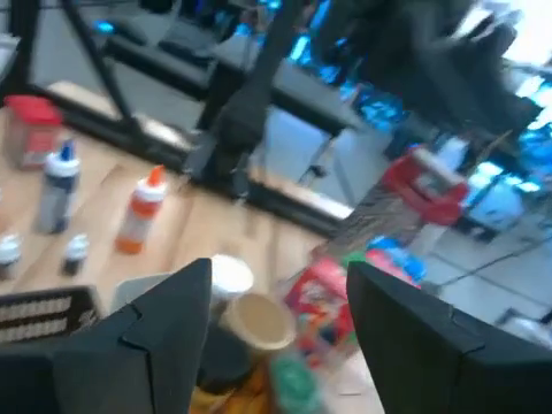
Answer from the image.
**Measured from the camera, is point <261, 228> farther than point <303, 288>?**
yes

**How far is point <77, 321> from where the picture was taken? Tell me briefly.**
Depth: 31.8 centimetres.

**Which object, point <193, 281> or point <121, 100>, has more distance to the camera? Answer in a sentence.**
Point <121, 100>, it's more distant.

**Depth check: which is nearer the camera, point <343, 38> or point <541, 217>? Answer in a sentence.**
Point <343, 38> is closer.

**Any idea how far point <121, 100> is from point <77, 321>? Tell me briefly.**
~39.3 centimetres

